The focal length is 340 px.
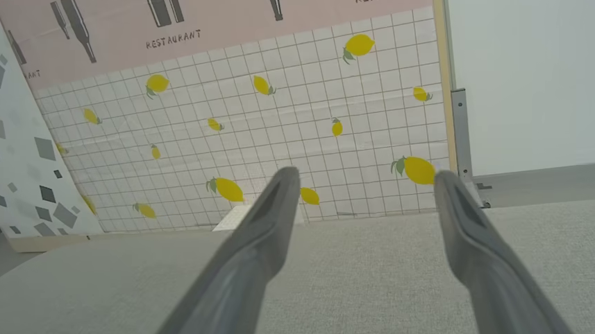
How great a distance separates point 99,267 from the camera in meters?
0.531

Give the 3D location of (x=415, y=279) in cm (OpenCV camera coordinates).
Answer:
(11.3, 10.8, 32.1)

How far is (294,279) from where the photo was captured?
0.375 meters

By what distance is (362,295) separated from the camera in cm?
32.2

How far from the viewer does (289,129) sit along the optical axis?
3.193ft

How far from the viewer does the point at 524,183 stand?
0.999 metres

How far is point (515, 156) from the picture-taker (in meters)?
0.974

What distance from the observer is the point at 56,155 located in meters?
1.297

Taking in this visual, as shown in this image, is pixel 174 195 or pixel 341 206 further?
pixel 174 195

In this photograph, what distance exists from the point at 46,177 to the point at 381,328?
4.771 ft

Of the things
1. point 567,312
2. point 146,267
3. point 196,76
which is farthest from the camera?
point 196,76

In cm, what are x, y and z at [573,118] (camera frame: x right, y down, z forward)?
(80.5, -13.8, 87.8)

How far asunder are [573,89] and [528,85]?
12.6 cm

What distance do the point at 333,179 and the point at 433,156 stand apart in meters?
0.290

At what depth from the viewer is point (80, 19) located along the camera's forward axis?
40.51 inches

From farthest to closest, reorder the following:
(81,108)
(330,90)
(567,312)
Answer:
1. (81,108)
2. (330,90)
3. (567,312)

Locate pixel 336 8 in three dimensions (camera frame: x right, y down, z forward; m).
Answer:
(0.094, -0.383, 0.803)

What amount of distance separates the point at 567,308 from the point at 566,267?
5.2 centimetres

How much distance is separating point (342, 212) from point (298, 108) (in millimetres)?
334

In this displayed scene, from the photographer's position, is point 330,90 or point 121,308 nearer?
point 121,308

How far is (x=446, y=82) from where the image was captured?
30.91 inches

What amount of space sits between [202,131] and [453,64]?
0.761 metres
